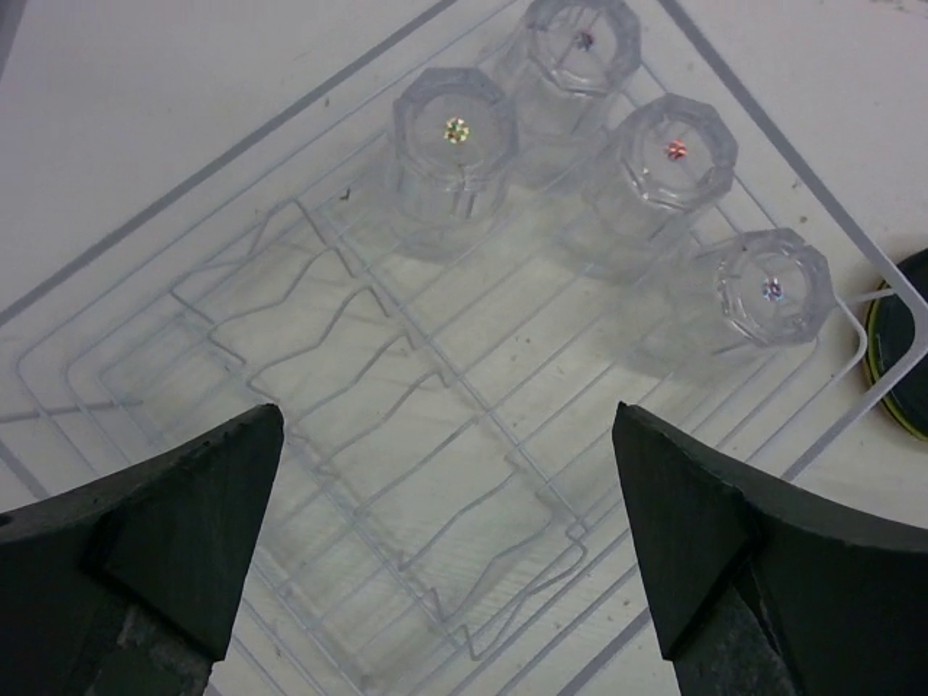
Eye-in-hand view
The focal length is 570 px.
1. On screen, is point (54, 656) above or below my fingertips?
below
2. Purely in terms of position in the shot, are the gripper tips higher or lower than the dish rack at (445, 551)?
higher
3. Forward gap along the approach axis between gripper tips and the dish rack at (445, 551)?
~0.070m
